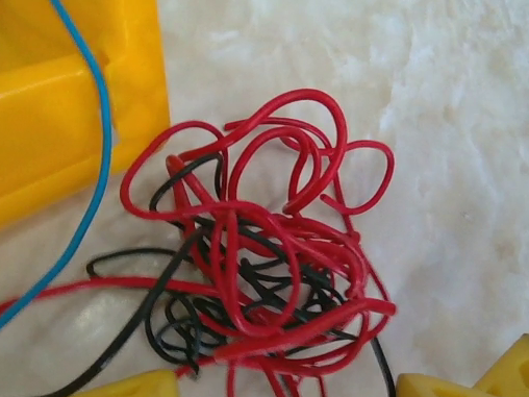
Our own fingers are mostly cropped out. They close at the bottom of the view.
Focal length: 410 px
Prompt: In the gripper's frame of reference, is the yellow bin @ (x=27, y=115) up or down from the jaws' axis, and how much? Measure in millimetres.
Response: It's 60 mm up.

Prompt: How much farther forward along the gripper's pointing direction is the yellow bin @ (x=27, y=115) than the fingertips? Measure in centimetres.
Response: 1.0 cm or so.

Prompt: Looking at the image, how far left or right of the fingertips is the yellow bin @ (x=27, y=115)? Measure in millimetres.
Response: I'd say 49 mm left.

